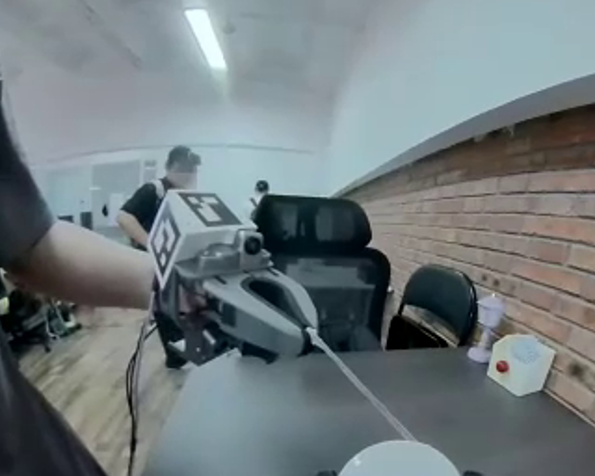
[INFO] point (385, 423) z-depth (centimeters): 39.0
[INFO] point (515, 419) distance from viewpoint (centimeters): 33.7
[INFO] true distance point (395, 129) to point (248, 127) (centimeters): 308.4
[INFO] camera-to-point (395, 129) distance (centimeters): 139.3
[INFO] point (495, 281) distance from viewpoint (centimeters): 68.2
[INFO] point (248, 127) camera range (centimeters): 410.5
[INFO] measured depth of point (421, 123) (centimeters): 108.1
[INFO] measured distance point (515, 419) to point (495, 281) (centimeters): 44.7
